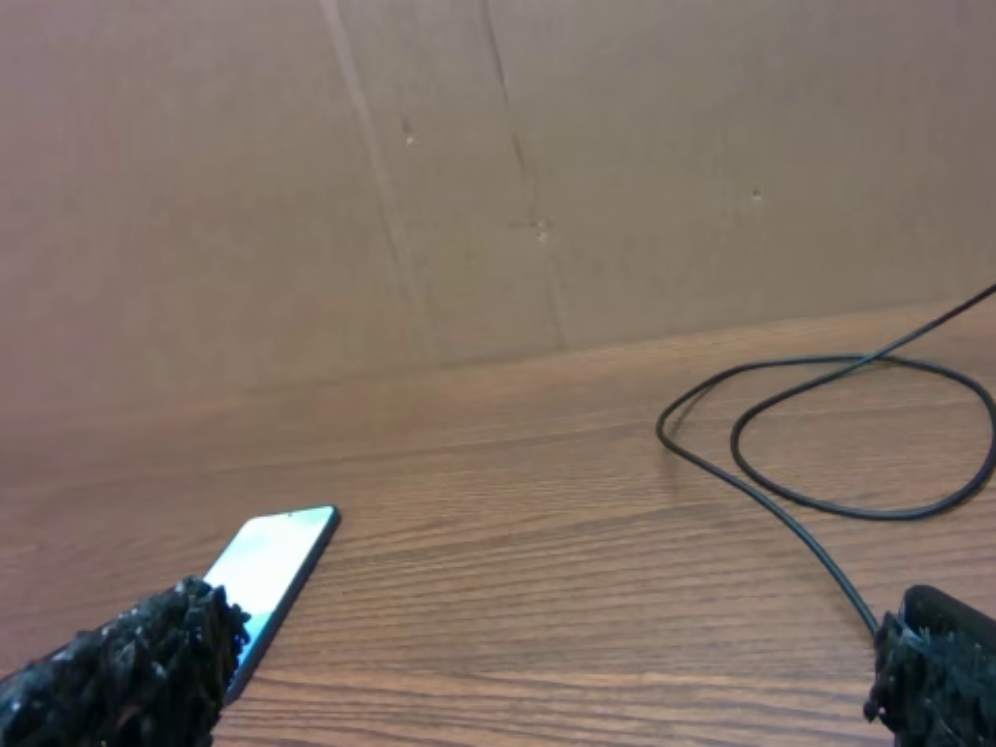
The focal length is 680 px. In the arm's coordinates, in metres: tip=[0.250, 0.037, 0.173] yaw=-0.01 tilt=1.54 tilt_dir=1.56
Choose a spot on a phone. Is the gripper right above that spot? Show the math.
Phone: pixel (264, 567)
Going straight down, the gripper lands: below the picture
Gap right in the picture: about -0.240 m
Gap up in the picture: about 0.257 m
Picture right, in the arm's axes = (cos(yaw), sin(yaw)) = (cos(-0.01), sin(-0.01)) = (1.000, -0.010)
Picture up, in the arm's axes = (-sin(yaw), cos(yaw)) = (0.010, 1.000)
Move = gap right * picture right + gap up * picture up = -0.240 * (1.000, -0.010) + 0.257 * (0.010, 1.000) = (-0.237, 0.259) m
Target = tip + move = (0.250, 0.037) + (-0.237, 0.259) = (0.013, 0.296) m
Length of the move = sqrt((-0.237)^2 + 0.259^2) = 0.351 m
Lined up (within 0.02 m)? 0.351 >= 0.02, so no
